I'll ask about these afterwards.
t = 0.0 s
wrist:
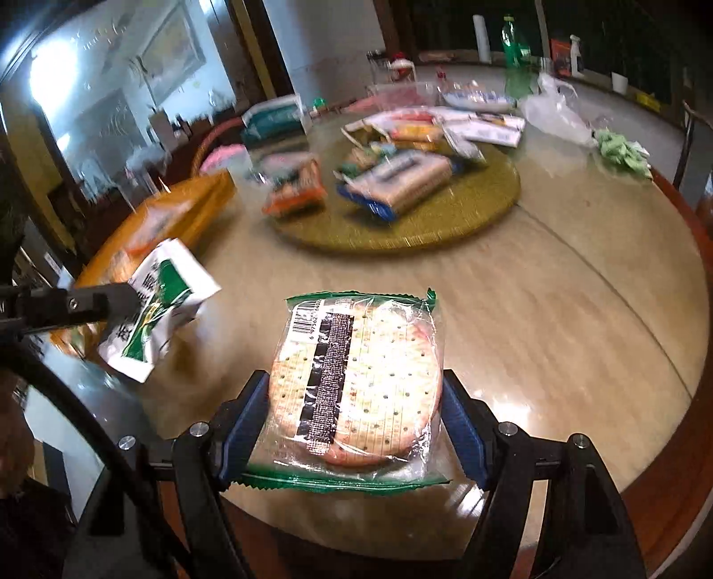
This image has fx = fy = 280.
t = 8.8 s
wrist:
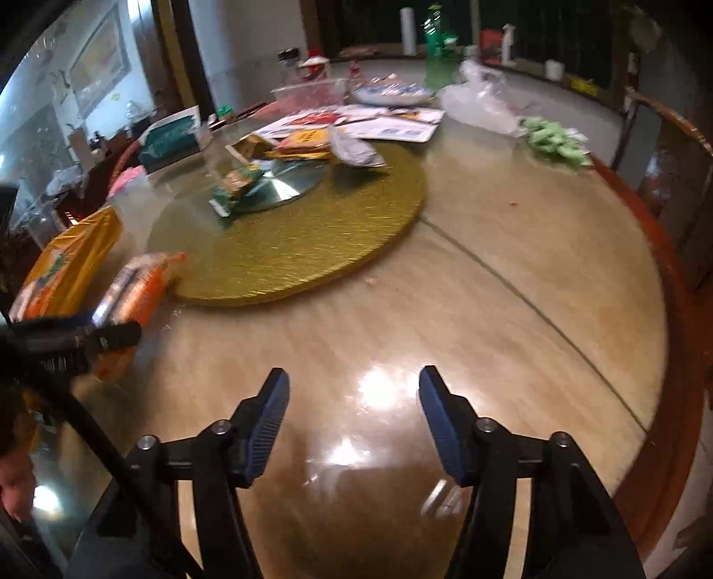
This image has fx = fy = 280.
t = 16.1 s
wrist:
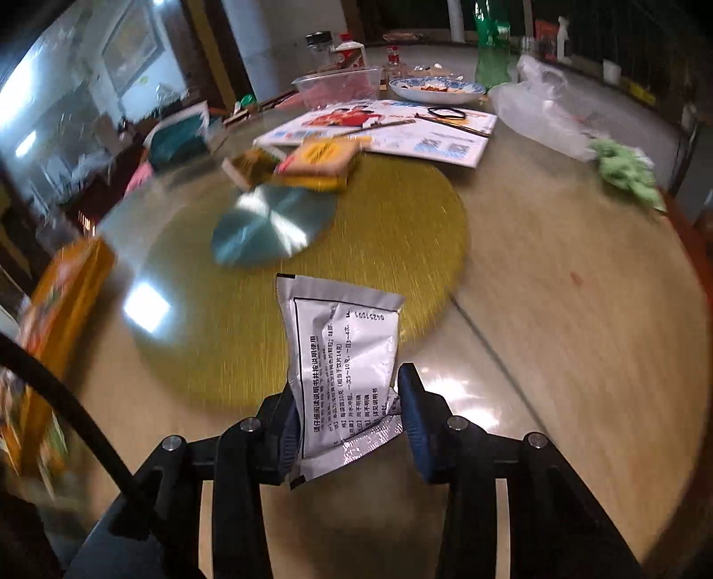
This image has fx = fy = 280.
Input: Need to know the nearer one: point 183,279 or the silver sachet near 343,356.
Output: The silver sachet near 343,356.
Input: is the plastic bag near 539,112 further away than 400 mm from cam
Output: Nope.
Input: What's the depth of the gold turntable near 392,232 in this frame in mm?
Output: Approx. 190 mm.
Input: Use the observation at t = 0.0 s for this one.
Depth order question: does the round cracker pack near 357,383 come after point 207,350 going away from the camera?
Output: Nope.
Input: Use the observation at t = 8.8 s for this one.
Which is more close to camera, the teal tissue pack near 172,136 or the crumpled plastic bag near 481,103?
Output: The crumpled plastic bag.
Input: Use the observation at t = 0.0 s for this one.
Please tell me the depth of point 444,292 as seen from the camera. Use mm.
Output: Approx. 198 mm.
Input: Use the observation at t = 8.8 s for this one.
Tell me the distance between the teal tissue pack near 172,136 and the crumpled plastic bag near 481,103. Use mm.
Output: Approx. 532 mm.
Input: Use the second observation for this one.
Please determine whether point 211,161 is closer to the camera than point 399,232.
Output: Nope.
